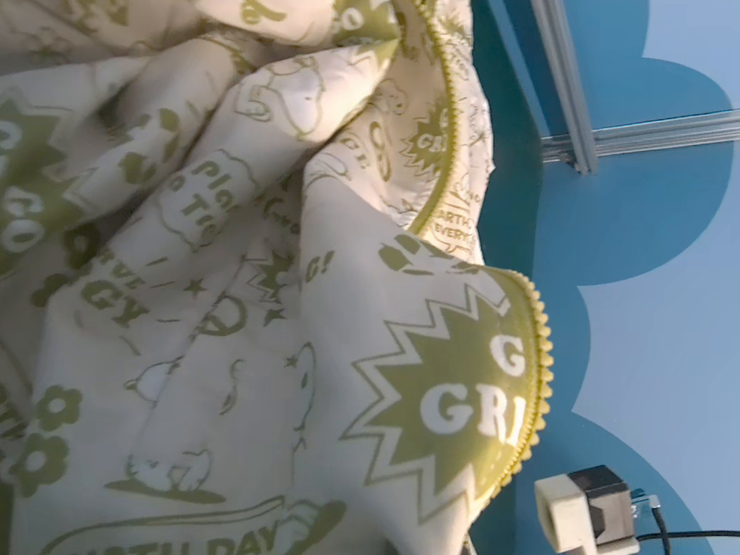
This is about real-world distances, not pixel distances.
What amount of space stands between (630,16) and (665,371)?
457mm

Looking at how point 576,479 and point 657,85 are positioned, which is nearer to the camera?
point 576,479

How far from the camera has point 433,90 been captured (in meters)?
0.24

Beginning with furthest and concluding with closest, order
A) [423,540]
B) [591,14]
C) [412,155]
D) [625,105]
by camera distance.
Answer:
[625,105]
[591,14]
[412,155]
[423,540]

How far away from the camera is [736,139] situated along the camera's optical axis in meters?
0.63

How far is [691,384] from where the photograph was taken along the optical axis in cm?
60.3

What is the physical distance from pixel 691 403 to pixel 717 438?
0.172ft

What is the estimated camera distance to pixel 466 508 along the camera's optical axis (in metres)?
0.09

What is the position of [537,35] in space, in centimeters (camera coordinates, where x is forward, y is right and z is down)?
(62.4, 23.6, -31.2)

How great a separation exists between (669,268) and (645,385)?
17.3cm

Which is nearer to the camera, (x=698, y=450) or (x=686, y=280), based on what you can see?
(x=698, y=450)

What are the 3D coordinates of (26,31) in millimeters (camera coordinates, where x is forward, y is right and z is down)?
(150, -95, -65)

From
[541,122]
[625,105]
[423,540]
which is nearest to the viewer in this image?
[423,540]

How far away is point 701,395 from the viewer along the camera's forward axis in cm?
59.3

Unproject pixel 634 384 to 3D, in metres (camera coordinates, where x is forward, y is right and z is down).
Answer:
(0.645, 0.405, 0.153)

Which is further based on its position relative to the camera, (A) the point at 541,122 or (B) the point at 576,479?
(A) the point at 541,122

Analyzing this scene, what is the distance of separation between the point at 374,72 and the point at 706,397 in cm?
65.7

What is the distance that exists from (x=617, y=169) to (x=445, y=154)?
619 mm

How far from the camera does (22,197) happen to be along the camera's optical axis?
0.469ft

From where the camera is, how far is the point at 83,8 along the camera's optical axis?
0.501 ft

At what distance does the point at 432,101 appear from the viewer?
0.24 m

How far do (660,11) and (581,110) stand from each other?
0.507 feet

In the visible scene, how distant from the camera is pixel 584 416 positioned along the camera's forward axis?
2.222 feet
